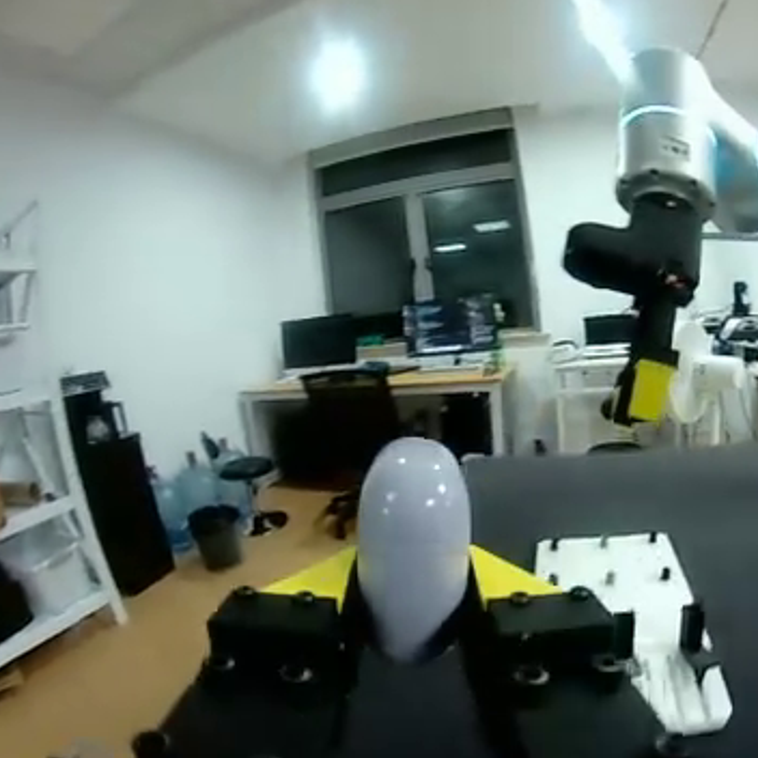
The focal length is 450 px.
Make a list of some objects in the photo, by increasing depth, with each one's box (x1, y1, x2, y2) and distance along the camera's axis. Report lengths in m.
- white metal plate: [534, 532, 732, 734], 0.393 m
- black trash bin: [190, 504, 243, 571], 1.850 m
- black office chair: [301, 368, 403, 538], 2.115 m
- black stool: [220, 457, 289, 536], 2.246 m
- wooden desk: [239, 366, 513, 454], 2.306 m
- computer monitor: [584, 312, 637, 347], 2.519 m
- computer monitor: [403, 295, 497, 355], 2.652 m
- computer monitor: [280, 314, 355, 370], 2.934 m
- computer monitor: [353, 308, 405, 342], 3.424 m

